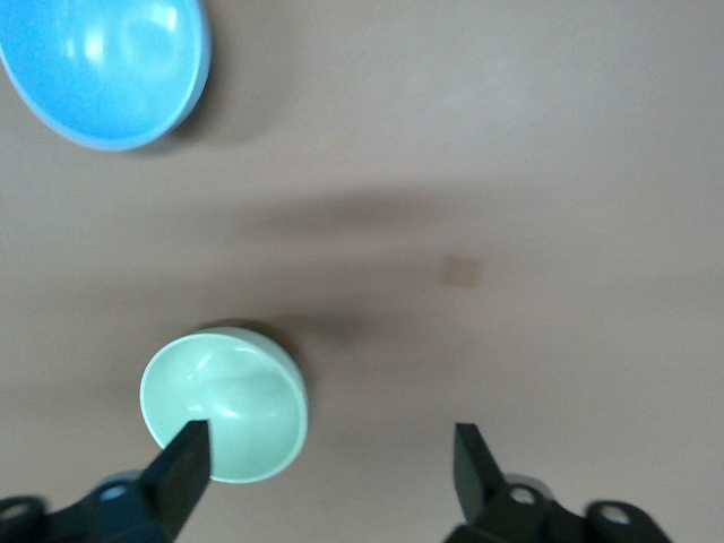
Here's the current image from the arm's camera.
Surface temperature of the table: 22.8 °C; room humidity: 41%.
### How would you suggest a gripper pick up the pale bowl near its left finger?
Pinch its rim gently.

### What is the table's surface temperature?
22.8 °C

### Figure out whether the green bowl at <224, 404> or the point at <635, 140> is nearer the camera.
the point at <635, 140>

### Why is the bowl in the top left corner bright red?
It isn't red; the bowl in that corner is blue.

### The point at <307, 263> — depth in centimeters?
35.2 cm

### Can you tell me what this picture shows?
Two shiny, rounded bowls, one blue and one pale green, sit on a plain light surface with black gripper fingers at the bottom edge.

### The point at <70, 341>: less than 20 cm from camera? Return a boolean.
false

